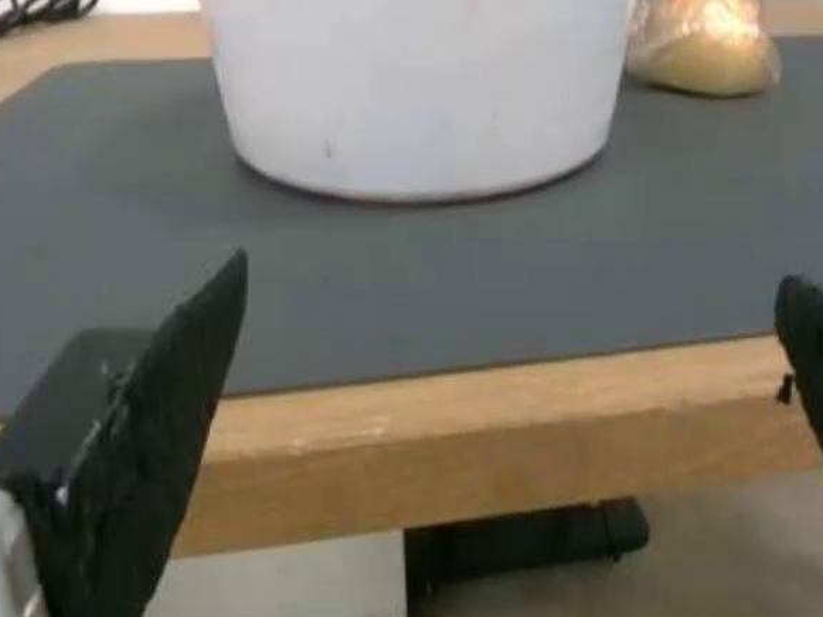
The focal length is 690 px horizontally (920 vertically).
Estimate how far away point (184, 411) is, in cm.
10.7
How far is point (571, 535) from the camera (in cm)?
122.2
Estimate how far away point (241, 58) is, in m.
0.295
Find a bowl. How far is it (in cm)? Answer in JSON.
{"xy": [414, 40], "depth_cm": 26.2}
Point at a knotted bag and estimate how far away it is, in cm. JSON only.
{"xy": [706, 31], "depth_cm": 42.0}
